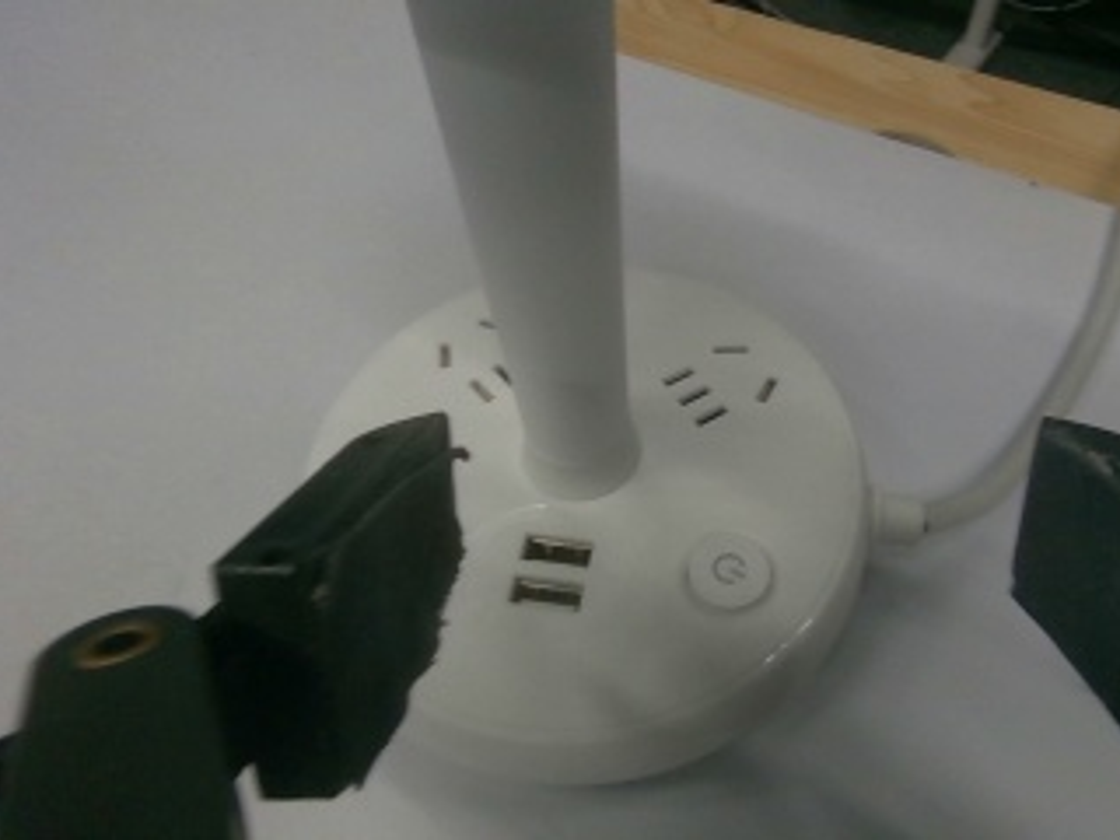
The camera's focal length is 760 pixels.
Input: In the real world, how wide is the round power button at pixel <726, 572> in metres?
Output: 0.015 metres
